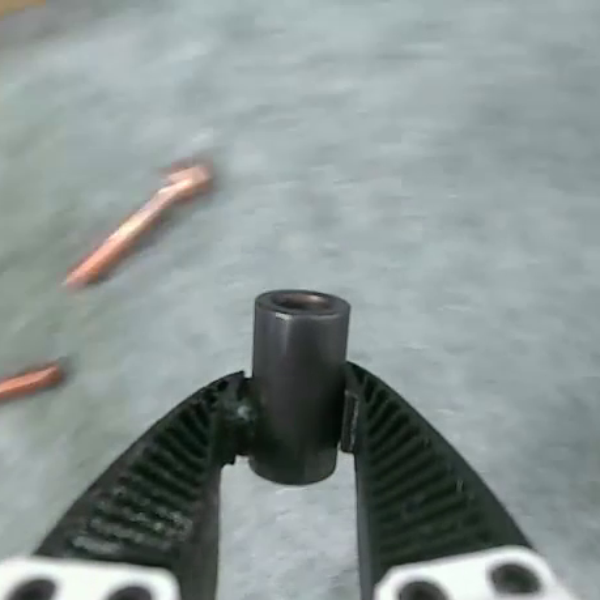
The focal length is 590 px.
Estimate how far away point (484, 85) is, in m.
0.246
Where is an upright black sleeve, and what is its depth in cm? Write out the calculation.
Position in the image: (300, 343)
Endpoints: (249, 385), (343, 390)
Span in the image = √((343 - 249)² + (390 - 385)²) = 94 px
Real span ≈ 1.9 cm
Depth = focal length × real span / span in the image = 590 × 1.9 / 94 = 11.9 cm
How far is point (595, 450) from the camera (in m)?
0.263
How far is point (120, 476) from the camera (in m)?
0.094
